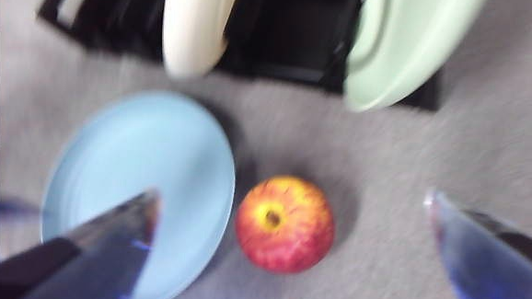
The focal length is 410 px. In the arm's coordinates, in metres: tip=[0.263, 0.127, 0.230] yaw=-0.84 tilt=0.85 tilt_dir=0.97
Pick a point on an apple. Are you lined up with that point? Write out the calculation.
Apple: pixel (283, 217)
Where the gripper would land if lowered straight down: (365, 269)
Error right in the image ~ -0.048 m
Error up in the image ~ 0.029 m
Image right, in the arm's axes = (cos(yaw), sin(yaw)) = (cos(-0.84), sin(-0.84)) = (0.667, -0.745)
Image up, in the arm's axes = (-sin(yaw), cos(yaw)) = (0.745, 0.667)
Move = error right * image right + error up * image up = -0.048 * (0.667, -0.745) + 0.029 * (0.745, 0.667) = (-0.010, 0.055) m
Goal = tip + move = (0.263, 0.127) + (-0.010, 0.055) = (0.253, 0.182) m
Length of the move = sqrt((-0.010)**2 + 0.055**2) = 0.056 m
Lined up (within 0.02 m)? 0.056 >= 0.02, so no
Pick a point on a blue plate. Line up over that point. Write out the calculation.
Blue plate: pixel (158, 141)
Where the gripper would land if lowered straight down: (365, 269)
Error right in the image ~ -0.194 m
Error up in the image ~ 0.123 m
Image right, in the arm's axes = (cos(yaw), sin(yaw)) = (cos(-0.84), sin(-0.84)) = (0.667, -0.745)
Image up, in the arm's axes = (-sin(yaw), cos(yaw)) = (0.745, 0.667)
Move = error right * image right + error up * image up = -0.194 * (0.667, -0.745) + 0.123 * (0.745, 0.667) = (-0.038, 0.227) m
Goal = tip + move = (0.263, 0.127) + (-0.038, 0.227) = (0.225, 0.354) m
Length of the move = sqrt((-0.038)**2 + 0.227**2) = 0.230 m
Lined up to begin with (within 0.02 m)? 0.230 >= 0.02, so no
